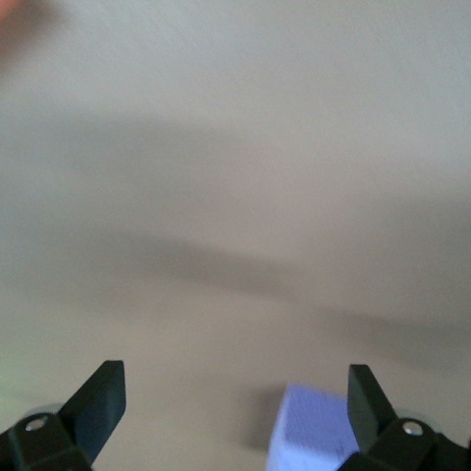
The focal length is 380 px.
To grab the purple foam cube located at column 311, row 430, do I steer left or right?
right
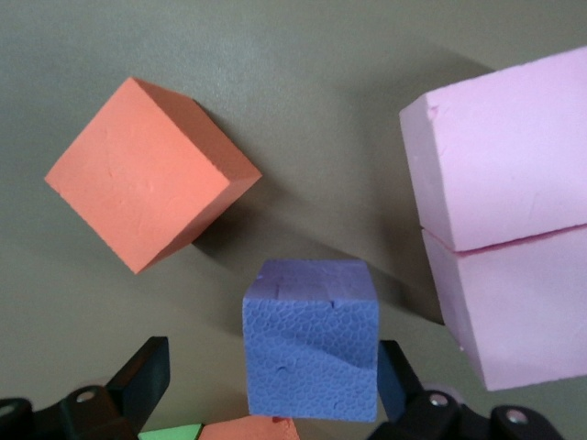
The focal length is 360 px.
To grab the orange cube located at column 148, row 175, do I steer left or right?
left
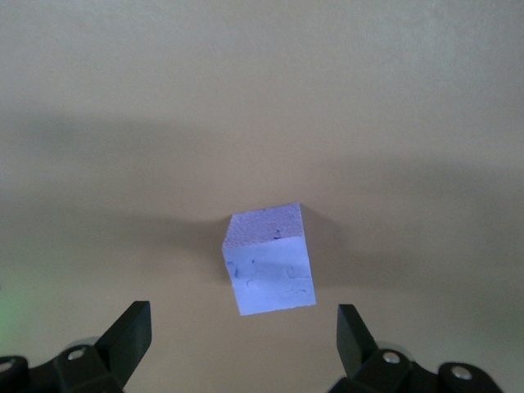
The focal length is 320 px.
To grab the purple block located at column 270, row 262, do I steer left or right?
right
